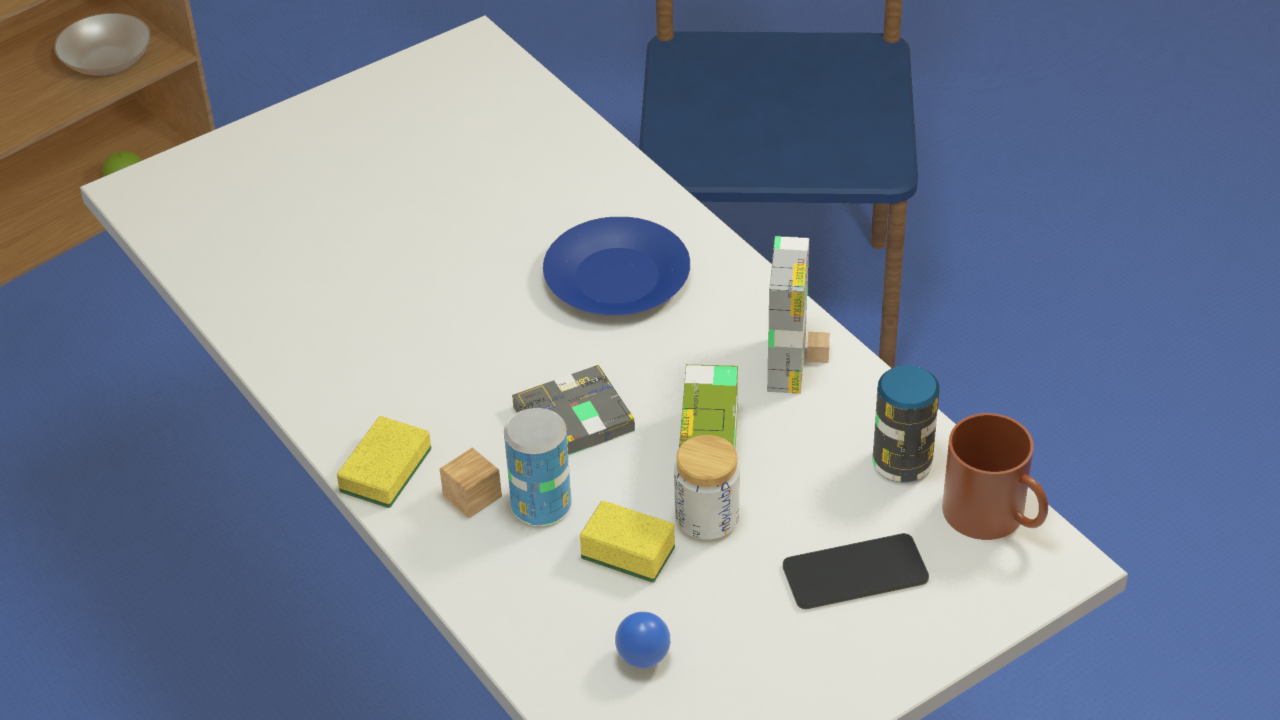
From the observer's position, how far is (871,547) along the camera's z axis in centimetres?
234.5

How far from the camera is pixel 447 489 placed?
2.406m

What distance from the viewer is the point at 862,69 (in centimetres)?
365.4

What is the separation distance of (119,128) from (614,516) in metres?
2.298

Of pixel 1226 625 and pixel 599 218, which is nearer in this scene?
pixel 599 218

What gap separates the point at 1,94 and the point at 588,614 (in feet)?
7.034

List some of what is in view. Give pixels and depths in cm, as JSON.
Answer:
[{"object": "can", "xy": [538, 466], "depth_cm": 232.0}]

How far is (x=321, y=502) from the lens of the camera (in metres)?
3.617

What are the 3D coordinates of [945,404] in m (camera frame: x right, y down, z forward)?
(0.516, 0.075, 3.739)

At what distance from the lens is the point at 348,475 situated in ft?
7.909

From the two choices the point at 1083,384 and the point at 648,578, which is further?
the point at 1083,384

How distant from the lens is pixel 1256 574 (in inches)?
136.07

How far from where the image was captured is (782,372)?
250.2 centimetres

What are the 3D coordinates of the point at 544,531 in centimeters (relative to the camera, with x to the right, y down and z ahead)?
(-10.3, 18.5, 238.5)

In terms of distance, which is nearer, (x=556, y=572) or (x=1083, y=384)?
(x=556, y=572)

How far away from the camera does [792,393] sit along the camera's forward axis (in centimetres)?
252.4

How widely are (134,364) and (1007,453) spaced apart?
1960 mm

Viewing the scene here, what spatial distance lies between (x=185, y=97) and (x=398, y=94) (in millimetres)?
1363
